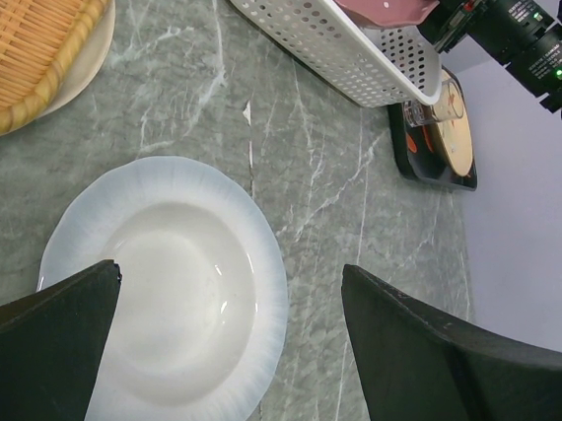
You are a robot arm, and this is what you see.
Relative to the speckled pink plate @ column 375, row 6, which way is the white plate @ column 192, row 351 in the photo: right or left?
left
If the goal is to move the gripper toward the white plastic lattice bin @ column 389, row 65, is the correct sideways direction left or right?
right
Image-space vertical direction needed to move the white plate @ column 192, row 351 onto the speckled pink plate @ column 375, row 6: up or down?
up
